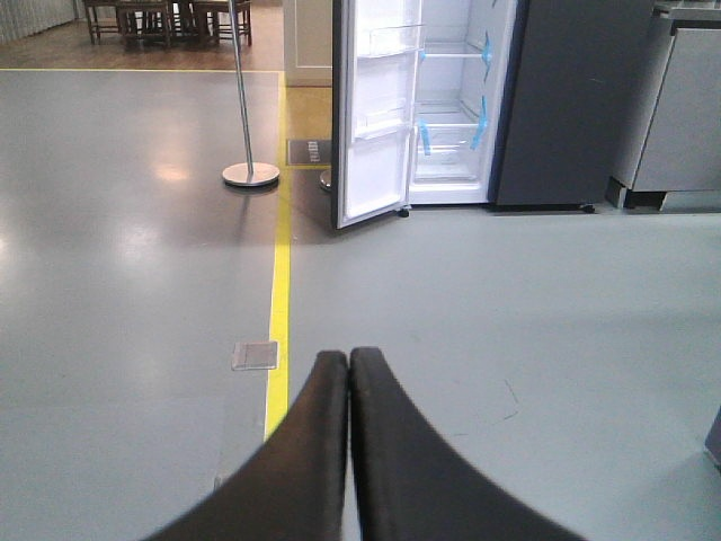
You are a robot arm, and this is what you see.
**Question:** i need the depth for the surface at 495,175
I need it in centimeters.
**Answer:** 229 cm

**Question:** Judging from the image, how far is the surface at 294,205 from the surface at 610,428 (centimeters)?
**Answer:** 148 cm

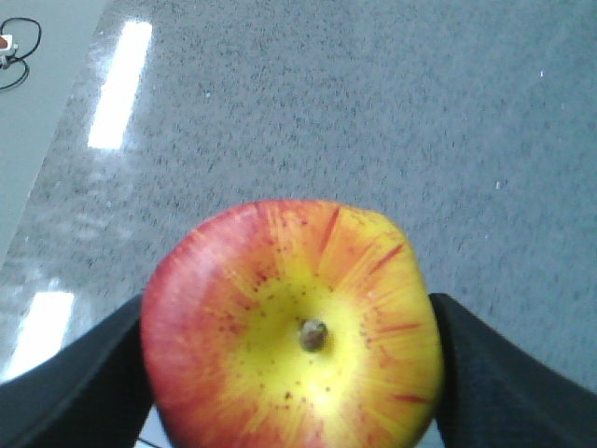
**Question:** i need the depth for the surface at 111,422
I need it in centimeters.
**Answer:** 8 cm

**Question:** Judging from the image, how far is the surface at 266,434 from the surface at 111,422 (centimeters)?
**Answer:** 3 cm

